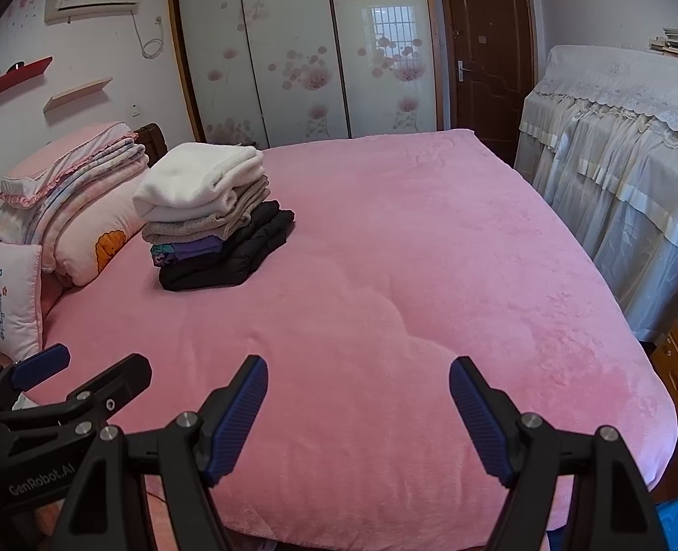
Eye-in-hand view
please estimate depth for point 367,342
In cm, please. It's roughly 44.8 cm from the lens.
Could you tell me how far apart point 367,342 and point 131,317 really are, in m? Around 0.587 m, point to point.
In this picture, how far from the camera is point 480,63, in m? The depth is 2.059 m.
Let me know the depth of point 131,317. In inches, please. That's 23.9 in.
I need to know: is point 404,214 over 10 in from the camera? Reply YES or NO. YES
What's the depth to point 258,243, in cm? About 67.5 cm.
